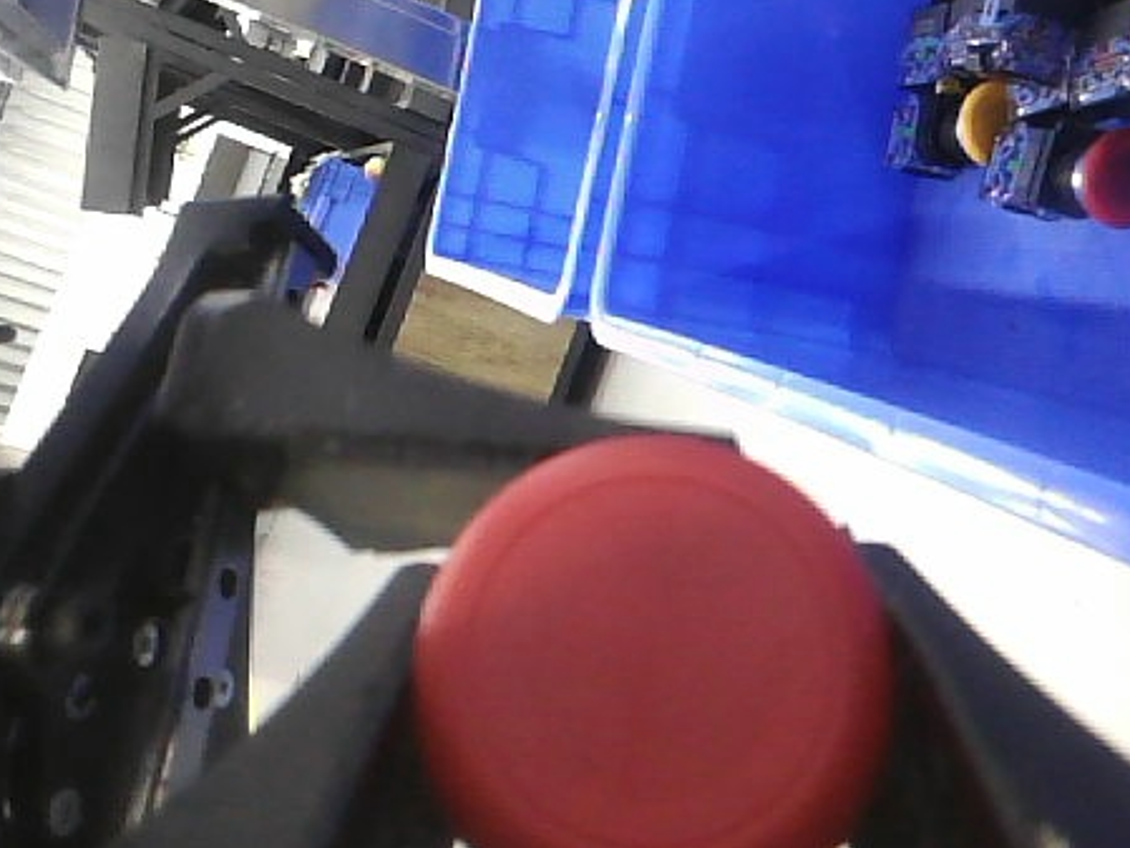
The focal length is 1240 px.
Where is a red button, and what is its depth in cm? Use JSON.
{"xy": [658, 675], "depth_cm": 9.4}
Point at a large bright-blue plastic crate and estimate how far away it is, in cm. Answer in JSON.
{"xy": [517, 232], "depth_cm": 103.7}
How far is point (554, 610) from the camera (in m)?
0.096
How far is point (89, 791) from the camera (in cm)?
15.2
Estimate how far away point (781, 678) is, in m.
0.094
